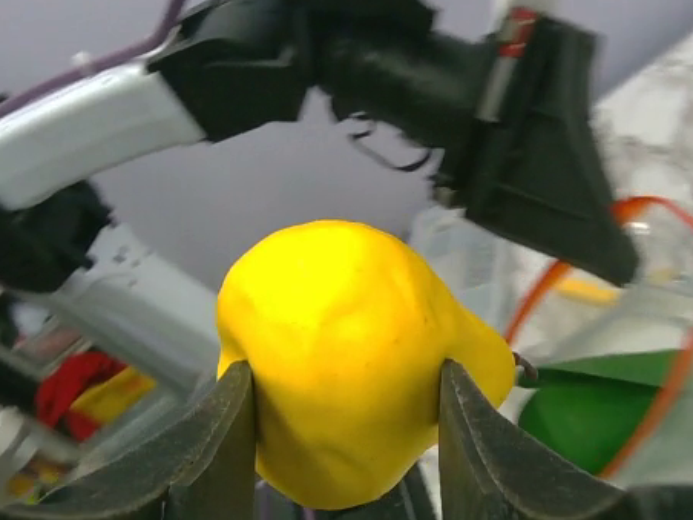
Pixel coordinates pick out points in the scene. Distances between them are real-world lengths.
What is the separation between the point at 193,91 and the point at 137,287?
226 mm

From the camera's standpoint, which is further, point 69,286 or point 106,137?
point 69,286

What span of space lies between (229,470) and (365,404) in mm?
37

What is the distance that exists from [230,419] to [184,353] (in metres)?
0.47

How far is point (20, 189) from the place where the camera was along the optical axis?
424 millimetres

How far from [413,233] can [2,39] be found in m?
0.49

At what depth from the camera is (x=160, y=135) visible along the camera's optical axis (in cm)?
37.1

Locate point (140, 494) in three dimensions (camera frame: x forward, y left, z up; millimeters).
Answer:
(71, 24, -28)

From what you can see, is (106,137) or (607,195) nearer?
(607,195)

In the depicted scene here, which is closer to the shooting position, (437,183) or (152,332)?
(437,183)

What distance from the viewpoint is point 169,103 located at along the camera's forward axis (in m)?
0.35

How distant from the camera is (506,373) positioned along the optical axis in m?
0.18

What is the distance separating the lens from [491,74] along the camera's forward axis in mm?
272

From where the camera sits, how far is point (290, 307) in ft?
0.43

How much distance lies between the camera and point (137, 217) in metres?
0.81

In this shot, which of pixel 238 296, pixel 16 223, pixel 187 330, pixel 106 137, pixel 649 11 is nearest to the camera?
pixel 238 296

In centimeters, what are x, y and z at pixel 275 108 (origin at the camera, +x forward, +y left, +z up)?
(33.7, 3.9, 8.3)

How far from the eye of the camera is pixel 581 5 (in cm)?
75.6

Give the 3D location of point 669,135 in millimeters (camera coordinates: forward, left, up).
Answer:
(648, -356, 137)

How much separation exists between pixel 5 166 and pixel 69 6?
300 mm

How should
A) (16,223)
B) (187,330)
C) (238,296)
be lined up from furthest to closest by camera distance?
(187,330)
(16,223)
(238,296)

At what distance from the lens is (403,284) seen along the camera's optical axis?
13.9 centimetres

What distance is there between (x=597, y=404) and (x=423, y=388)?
24.1 cm
